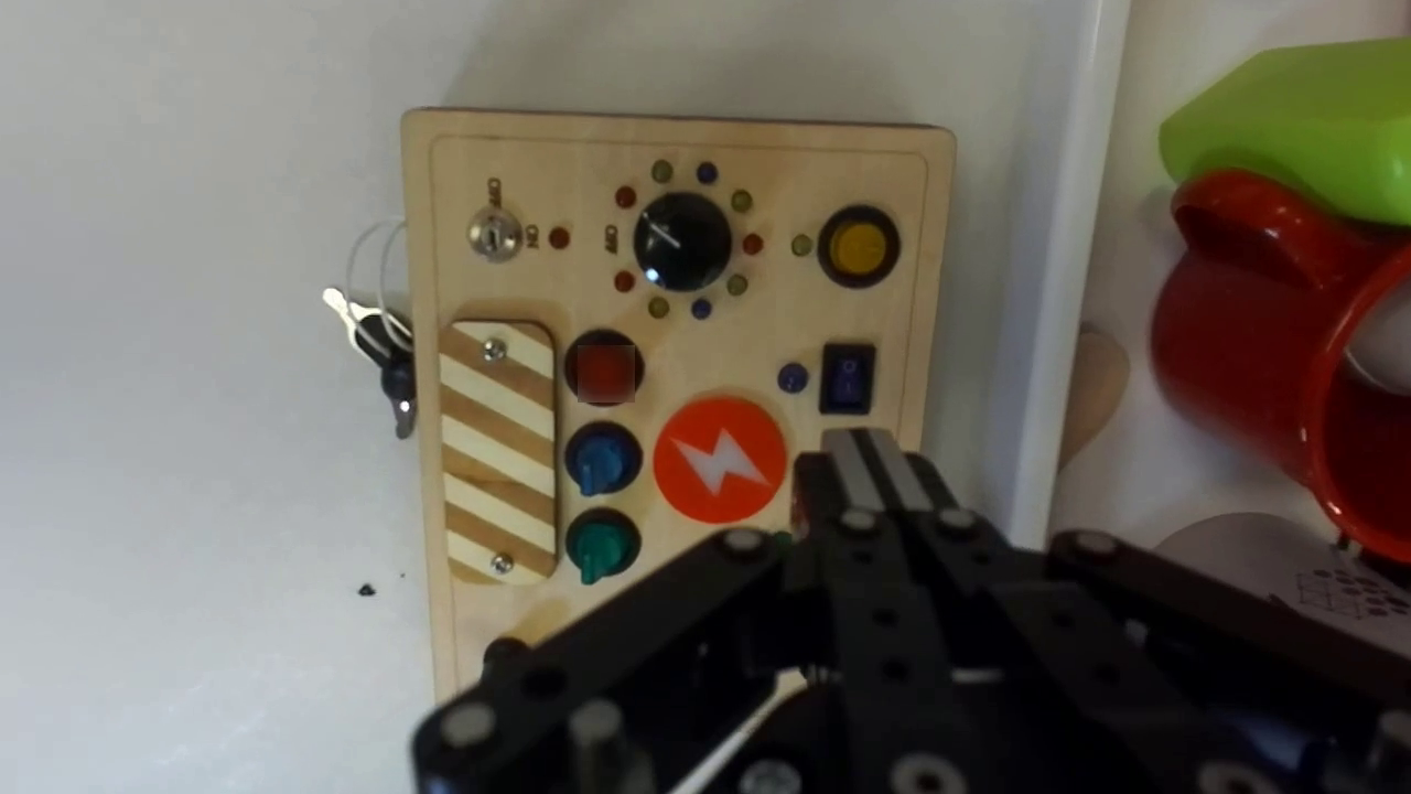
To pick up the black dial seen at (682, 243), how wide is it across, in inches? Around 1.0 inches, I'd say.
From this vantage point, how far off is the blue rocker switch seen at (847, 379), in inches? It's roughly 9.3 inches from the lens.
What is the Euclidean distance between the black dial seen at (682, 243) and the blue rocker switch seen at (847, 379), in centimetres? Approximately 6.3 centimetres.
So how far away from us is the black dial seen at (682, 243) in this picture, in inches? Estimated at 8.5 inches.
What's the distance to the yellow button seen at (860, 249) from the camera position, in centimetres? Around 22.5 centimetres.
